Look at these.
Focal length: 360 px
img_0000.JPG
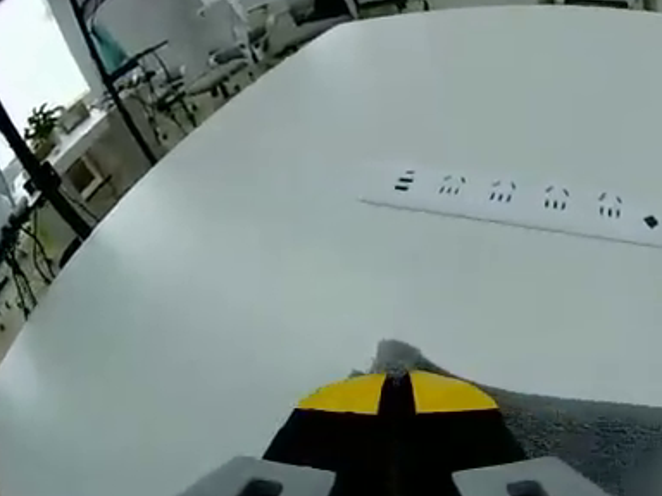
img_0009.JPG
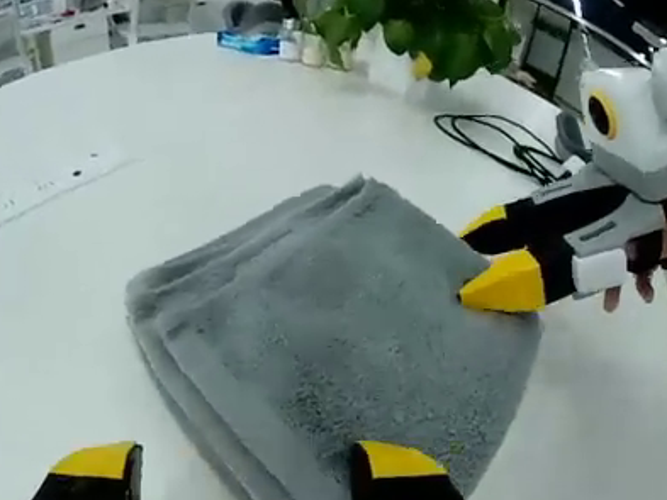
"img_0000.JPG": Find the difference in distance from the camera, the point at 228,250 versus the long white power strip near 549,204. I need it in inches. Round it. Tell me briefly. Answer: Roughly 4 inches.
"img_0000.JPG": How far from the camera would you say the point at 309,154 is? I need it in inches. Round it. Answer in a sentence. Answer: The point at 309,154 sits about 16 inches away.
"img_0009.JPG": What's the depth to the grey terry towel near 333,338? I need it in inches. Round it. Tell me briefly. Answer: Roughly 6 inches from the viewpoint.
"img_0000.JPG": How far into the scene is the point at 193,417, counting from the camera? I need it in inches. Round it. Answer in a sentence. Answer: It's about 9 inches away.
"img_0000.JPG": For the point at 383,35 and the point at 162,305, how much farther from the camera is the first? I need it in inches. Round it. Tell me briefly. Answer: Roughly 13 inches.
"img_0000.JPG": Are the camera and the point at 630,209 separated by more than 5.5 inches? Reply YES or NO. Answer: YES
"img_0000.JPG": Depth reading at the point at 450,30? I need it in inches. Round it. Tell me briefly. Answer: 22 inches from the camera.
